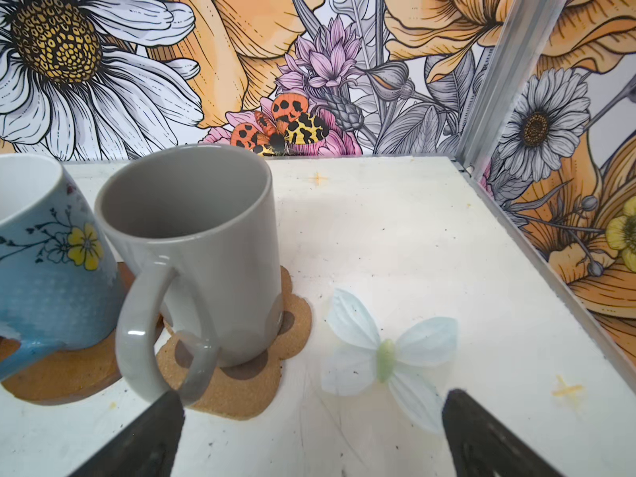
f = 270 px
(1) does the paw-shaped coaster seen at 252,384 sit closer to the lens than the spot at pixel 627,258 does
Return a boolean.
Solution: True
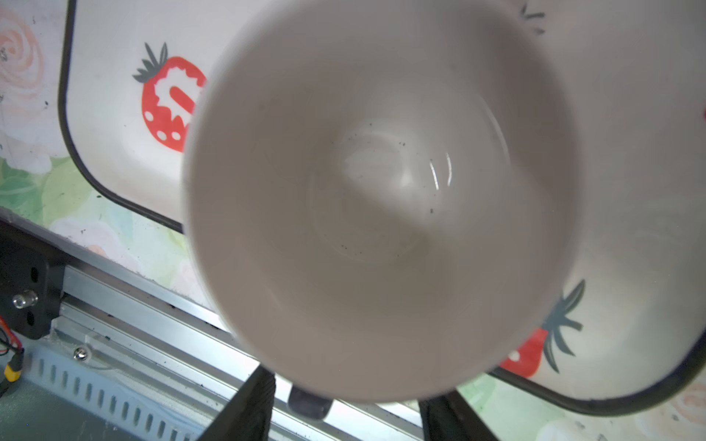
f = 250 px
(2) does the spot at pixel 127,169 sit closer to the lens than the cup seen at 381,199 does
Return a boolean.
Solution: False
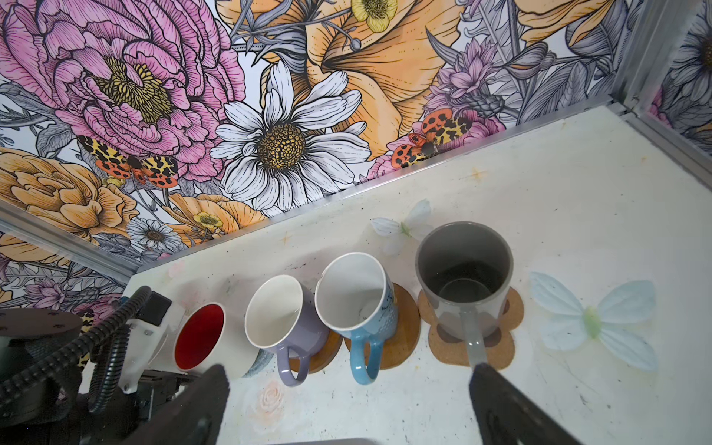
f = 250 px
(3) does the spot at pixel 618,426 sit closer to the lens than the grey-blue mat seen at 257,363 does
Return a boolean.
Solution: True
